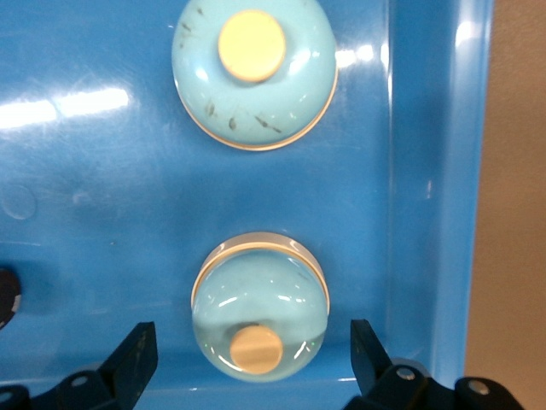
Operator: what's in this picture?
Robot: A blue tray holding two light blue domed objects with tan knobs, with black gripper fingers at the bottom of the frame.
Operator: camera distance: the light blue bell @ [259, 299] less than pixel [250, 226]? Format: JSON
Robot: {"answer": true}
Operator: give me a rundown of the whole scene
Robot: Two glossy light blue domed objects with yellowish-tan round knobs and gold-toned rims sit in a shiny blue tray. The upper one has some dark marks on its surface, and part of a dark round object shows at the left edge. Black gripper fingers come in from the bottom, and a brown surface is visible to the right of the tray.
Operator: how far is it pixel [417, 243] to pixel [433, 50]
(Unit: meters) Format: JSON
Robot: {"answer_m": 0.075}
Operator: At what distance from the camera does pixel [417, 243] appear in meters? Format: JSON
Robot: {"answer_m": 0.139}
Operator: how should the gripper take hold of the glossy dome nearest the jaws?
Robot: gently, with light even pressure
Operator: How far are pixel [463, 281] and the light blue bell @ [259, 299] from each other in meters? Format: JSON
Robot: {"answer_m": 0.081}
